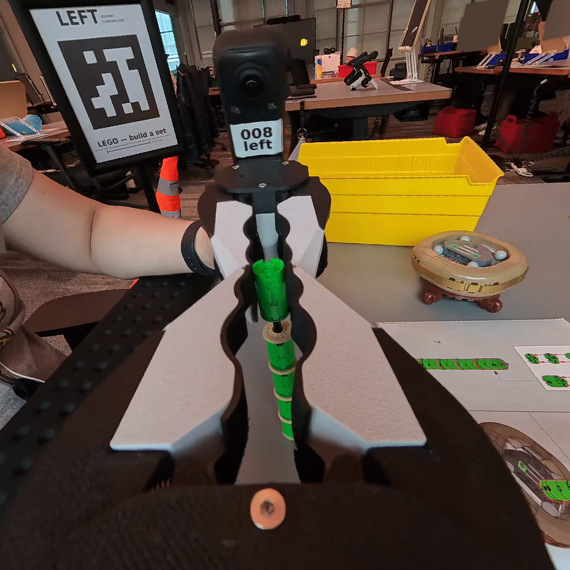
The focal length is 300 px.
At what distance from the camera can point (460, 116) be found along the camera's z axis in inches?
151.68

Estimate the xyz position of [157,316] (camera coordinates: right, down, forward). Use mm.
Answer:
(-136, 34, 319)

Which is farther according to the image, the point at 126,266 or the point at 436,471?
the point at 126,266

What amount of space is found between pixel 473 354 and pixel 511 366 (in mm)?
28

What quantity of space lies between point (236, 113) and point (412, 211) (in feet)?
0.911

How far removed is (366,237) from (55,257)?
0.411 meters

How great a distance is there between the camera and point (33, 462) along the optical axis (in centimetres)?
19.6

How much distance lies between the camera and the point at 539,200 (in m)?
0.542

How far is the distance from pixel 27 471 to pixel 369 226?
1.420 feet

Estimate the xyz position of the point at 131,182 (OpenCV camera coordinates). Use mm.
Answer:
(-1505, -991, 2965)

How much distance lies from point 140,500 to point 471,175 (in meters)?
0.538

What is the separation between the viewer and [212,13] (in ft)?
7.428

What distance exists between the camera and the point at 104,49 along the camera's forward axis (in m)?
0.623

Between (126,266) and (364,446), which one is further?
(126,266)

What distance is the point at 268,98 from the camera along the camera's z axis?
0.702ft

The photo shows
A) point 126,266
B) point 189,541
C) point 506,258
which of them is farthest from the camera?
point 126,266

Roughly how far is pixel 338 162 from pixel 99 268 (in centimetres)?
44.5

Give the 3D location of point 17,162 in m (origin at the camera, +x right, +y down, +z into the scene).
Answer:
(-0.289, -0.131, 0.324)

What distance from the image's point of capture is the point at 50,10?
0.557 meters

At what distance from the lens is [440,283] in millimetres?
308

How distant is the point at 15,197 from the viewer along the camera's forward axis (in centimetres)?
31.7

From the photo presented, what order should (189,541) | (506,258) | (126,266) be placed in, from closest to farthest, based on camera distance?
(189,541)
(506,258)
(126,266)
